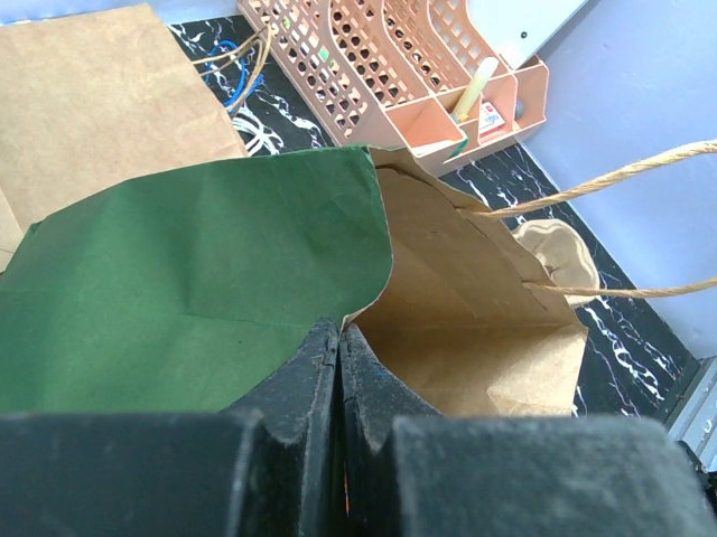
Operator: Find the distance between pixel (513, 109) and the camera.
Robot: Close to 0.655 metres.
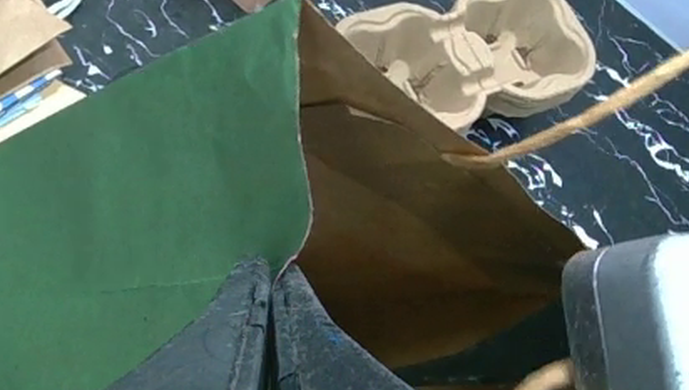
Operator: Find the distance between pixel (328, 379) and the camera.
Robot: Close to 0.084 metres.
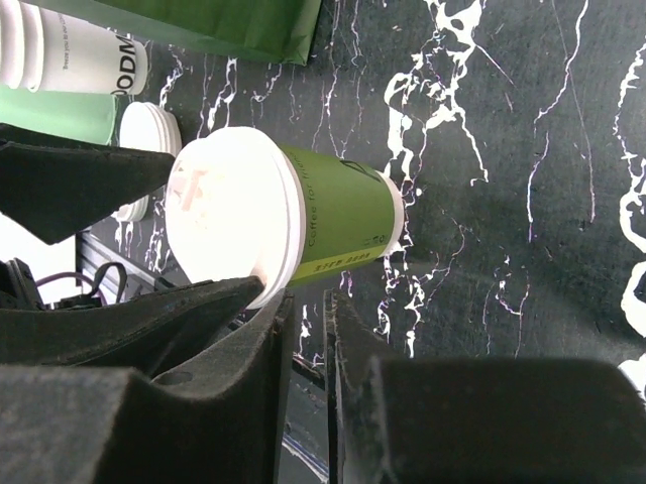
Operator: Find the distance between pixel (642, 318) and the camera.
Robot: Close to 0.189 metres.
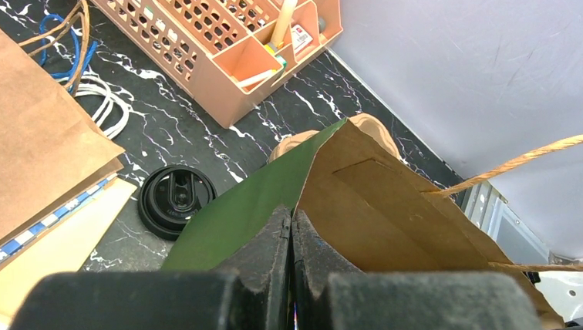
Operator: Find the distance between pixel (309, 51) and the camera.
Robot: Close to 0.592 metres.
